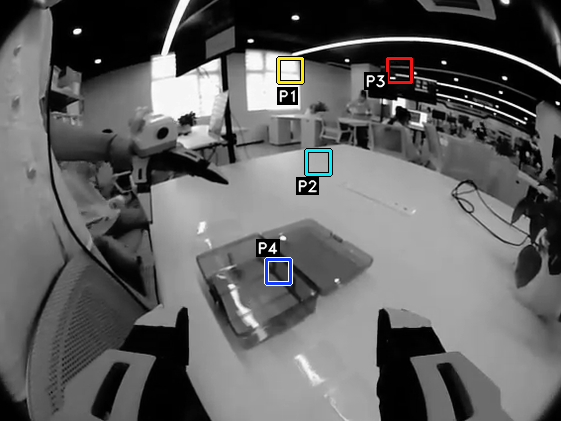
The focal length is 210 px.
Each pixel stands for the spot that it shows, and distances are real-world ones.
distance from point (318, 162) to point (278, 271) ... 685 mm.
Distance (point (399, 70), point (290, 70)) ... 3271 mm.
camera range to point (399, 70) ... 4450 mm.
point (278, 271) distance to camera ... 322 mm.
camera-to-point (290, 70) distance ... 4920 mm.
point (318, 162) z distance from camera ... 908 mm.
